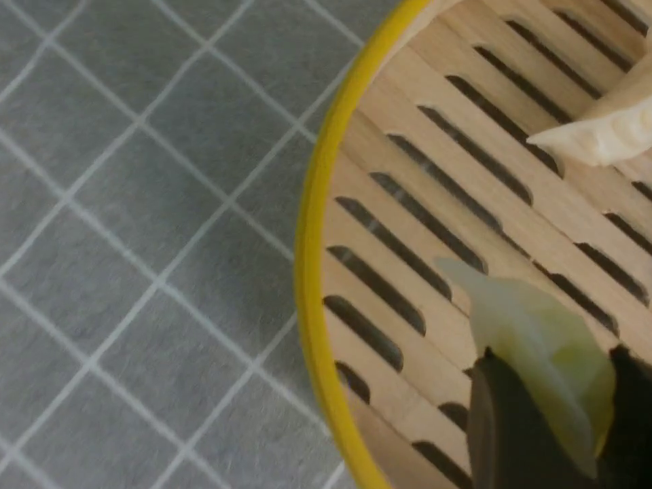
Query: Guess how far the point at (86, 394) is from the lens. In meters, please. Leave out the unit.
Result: 0.219
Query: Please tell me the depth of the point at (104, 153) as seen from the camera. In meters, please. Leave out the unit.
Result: 0.225
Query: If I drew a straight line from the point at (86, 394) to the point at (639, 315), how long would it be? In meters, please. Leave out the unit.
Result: 0.190
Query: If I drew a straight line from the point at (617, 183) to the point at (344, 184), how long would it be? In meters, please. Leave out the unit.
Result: 0.091
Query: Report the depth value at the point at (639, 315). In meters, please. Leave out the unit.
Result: 0.201
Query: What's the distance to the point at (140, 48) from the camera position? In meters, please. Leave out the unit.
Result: 0.228
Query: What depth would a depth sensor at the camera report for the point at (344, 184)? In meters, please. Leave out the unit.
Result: 0.202
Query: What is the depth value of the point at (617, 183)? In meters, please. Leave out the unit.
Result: 0.207
